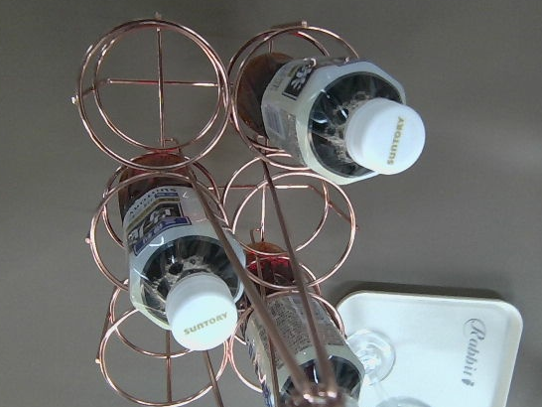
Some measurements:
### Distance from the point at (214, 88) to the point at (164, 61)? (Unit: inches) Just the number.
2.3

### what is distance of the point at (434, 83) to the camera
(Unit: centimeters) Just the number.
50.4

